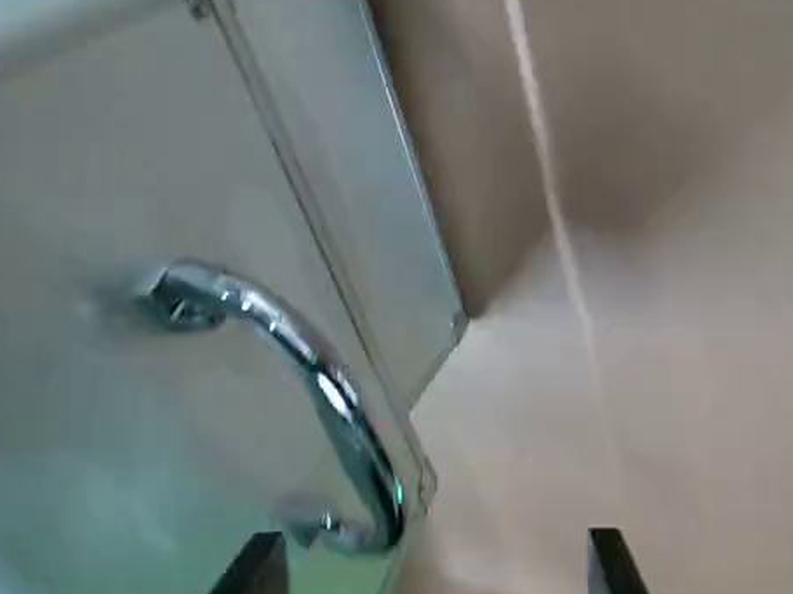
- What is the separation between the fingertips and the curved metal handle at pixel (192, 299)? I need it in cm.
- 9.0 cm in a straight line.
